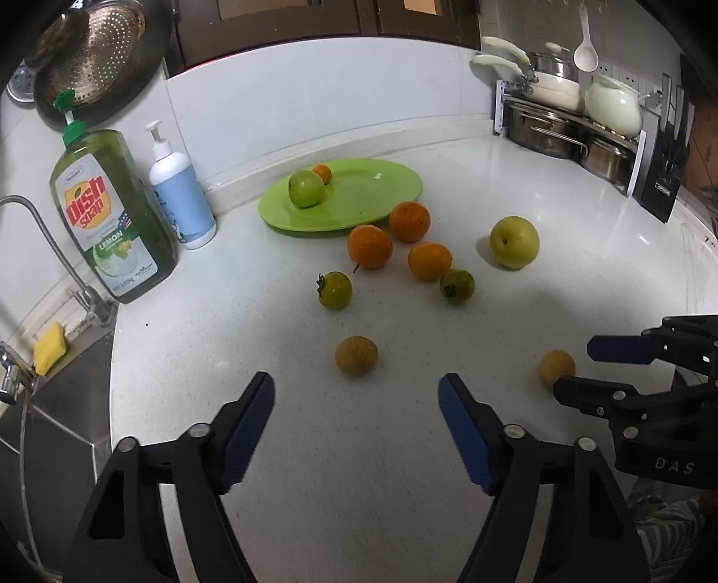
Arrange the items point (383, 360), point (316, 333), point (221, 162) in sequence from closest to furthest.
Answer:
1. point (383, 360)
2. point (316, 333)
3. point (221, 162)

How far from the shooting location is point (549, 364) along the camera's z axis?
0.477 ft

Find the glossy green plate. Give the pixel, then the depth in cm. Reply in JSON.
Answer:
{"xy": [382, 189], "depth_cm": 35.4}

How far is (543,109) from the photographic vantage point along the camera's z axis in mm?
409

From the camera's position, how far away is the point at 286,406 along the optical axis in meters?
0.17

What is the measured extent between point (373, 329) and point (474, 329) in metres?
0.08

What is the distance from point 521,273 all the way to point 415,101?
44.5 cm

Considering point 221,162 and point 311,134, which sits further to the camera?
point 311,134

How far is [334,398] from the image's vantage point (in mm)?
174

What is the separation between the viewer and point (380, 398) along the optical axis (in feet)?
0.56

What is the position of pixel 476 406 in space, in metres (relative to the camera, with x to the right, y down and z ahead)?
(0.041, 0.035, 0.083)

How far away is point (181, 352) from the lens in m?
0.21

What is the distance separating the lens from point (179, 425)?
0.543 ft

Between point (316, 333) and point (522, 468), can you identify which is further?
point (316, 333)

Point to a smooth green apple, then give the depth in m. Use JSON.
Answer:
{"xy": [306, 189], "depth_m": 0.321}

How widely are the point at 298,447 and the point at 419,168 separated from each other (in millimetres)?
434

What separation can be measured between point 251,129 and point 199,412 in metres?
0.40

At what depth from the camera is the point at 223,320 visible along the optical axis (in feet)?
0.77

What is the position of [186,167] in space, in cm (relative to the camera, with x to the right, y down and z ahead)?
(-20.7, -16.7, 26.0)
